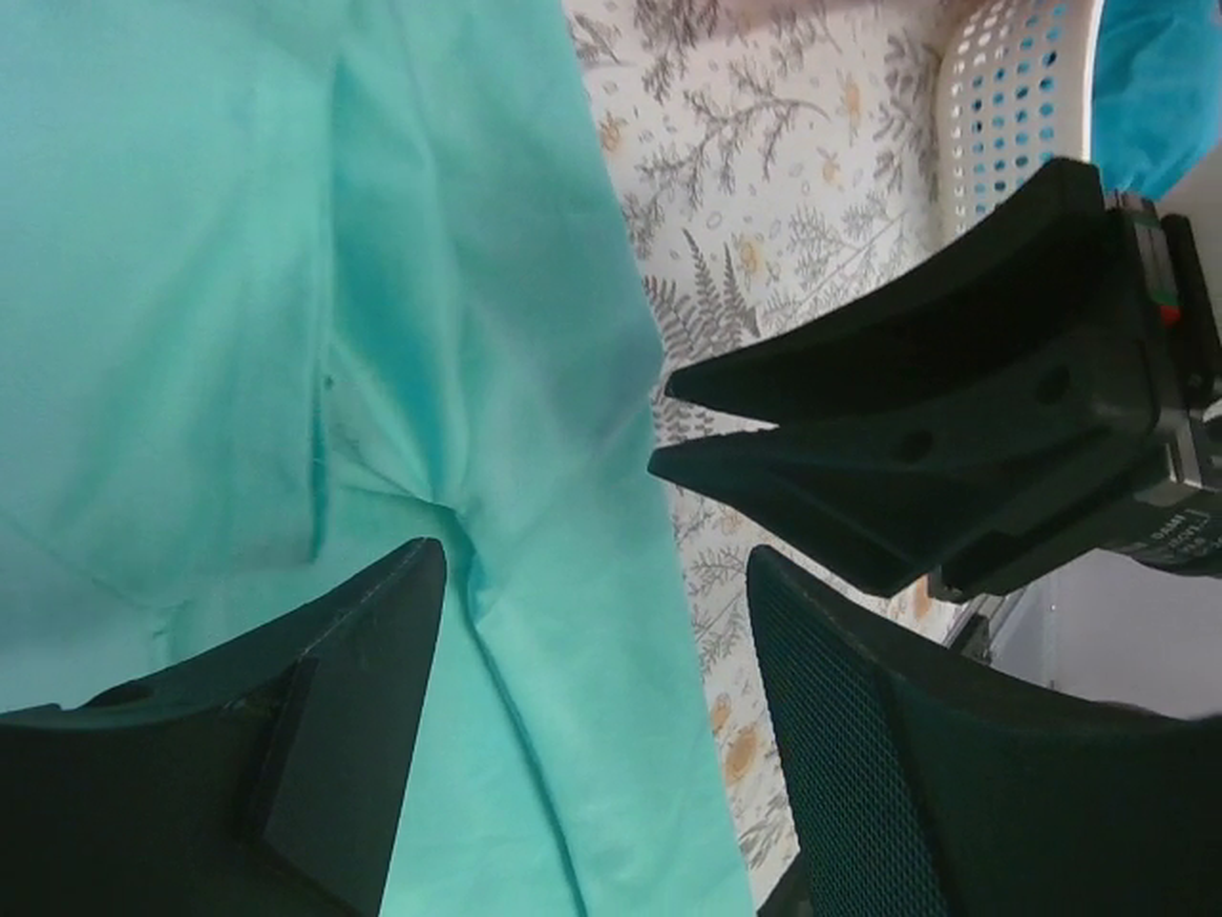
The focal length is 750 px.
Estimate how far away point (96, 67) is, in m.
0.163
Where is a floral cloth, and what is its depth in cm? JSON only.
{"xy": [766, 128], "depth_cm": 33.1}
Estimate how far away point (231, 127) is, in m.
0.180
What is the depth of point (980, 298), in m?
0.184
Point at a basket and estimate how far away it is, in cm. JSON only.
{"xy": [1016, 75], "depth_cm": 38.4}
